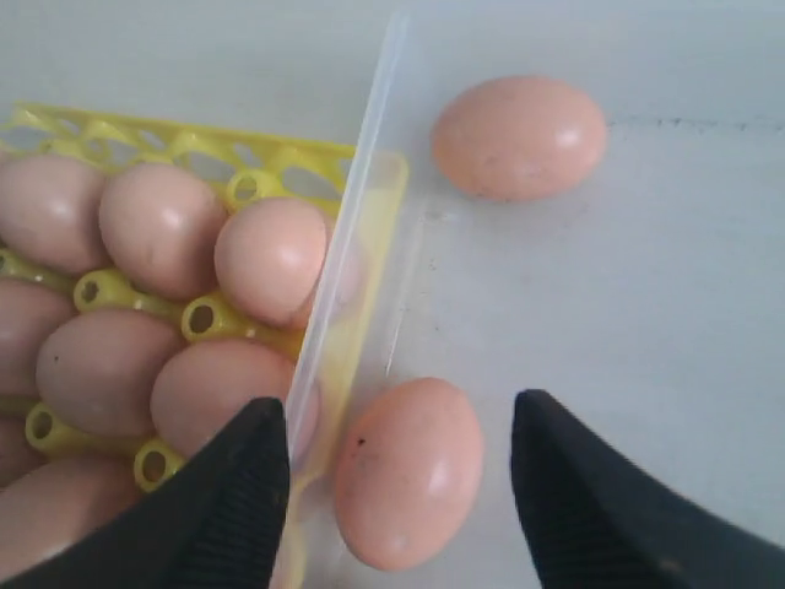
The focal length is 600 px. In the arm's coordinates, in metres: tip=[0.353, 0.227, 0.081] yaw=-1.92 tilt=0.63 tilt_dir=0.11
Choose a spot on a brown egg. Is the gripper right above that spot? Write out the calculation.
Brown egg: at (102, 362)
Where the gripper would land: (454, 424)
Offset right in the picture ≈ -0.097 m
Offset up in the picture ≈ 0.016 m
Picture right, in the arm's axes = (cos(yaw), sin(yaw)) = (cos(-1.92), sin(-1.92)) = (-0.342, -0.940)
Picture up, in the arm's axes = (-sin(yaw), cos(yaw)) = (0.940, -0.342)
Move = offset right × picture right + offset up × picture up = -0.097 × (-0.342, -0.940) + 0.016 × (0.940, -0.342) = (0.048, 0.086) m
New position = tip + move = (0.353, 0.227) + (0.048, 0.086) = (0.401, 0.313) m
Length of the move = √(0.048² + 0.086²) = 0.098 m
Lined up (within 0.02 m)? 0.098 ≥ 0.02, so no
